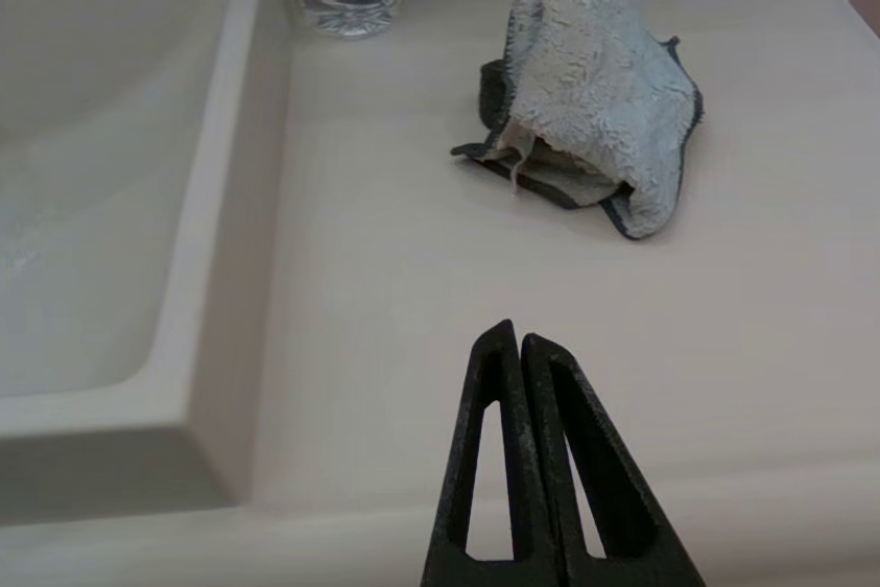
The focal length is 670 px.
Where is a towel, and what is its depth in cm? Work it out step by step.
Position in the image: (598, 116)
Edge pixels: (500, 59), (686, 145)
Size in pixels = √((686 − 500)² + (145 − 59)²) = 205 px
Physical size ≈ 9.5 cm
Distance = focal length × physical size ÷ size in pixels = 670 × 9.5 ÷ 205 = 31.0 cm
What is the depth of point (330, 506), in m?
0.24
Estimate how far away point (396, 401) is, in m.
0.26
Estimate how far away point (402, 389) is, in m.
0.27
